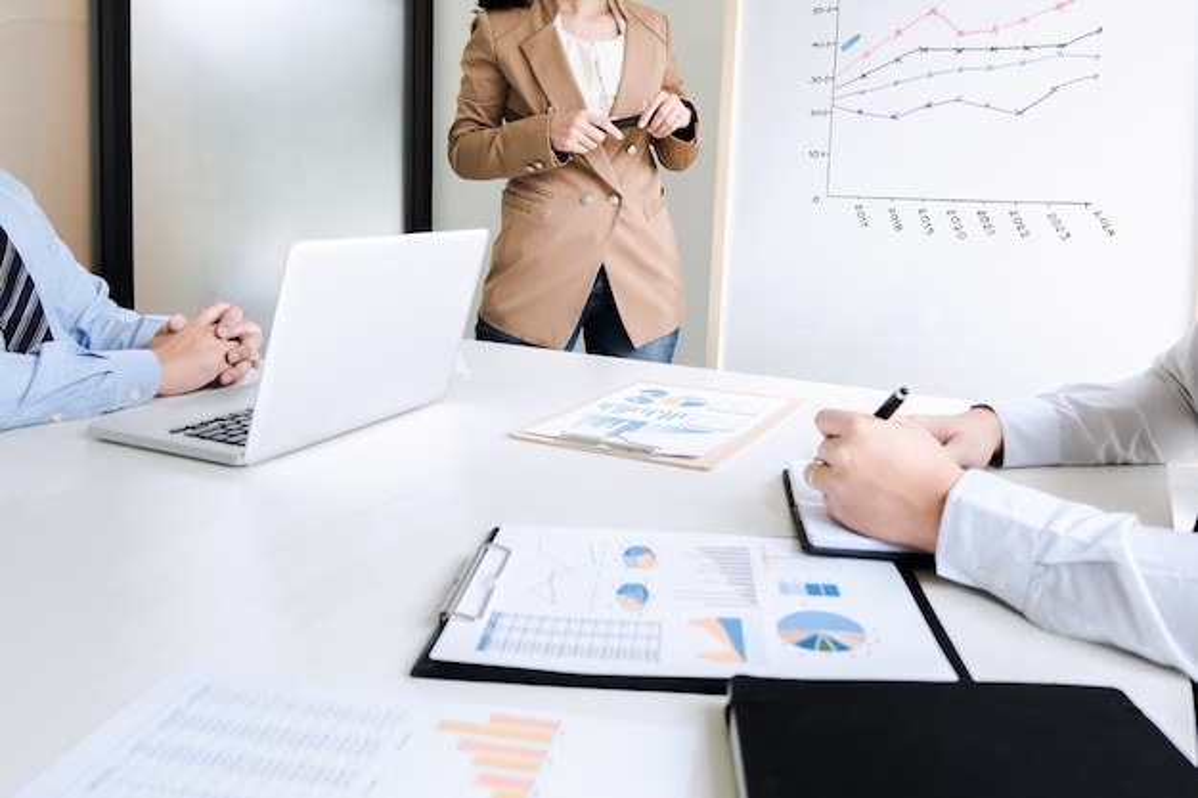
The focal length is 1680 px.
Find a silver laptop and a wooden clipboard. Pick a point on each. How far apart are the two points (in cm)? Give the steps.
Silver laptop: at (330, 353), depth ≈ 144.6 cm
Wooden clipboard: at (653, 452), depth ≈ 148.4 cm
Difference in the image plane ≈ 29.3 cm
Depth difference = 148.4 - 144.6 = 3.8 cm
Total distance = √(difference in the image plane² + depth difference²) = √(29.3² + 3.8²) = 29.5 cm
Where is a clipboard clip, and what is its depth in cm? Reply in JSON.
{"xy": [609, 443], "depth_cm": 151.1}
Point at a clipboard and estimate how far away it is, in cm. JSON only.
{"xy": [643, 632], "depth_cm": 109.6}
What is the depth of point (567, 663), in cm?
106.2
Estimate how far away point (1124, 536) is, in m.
1.144
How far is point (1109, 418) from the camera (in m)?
1.510
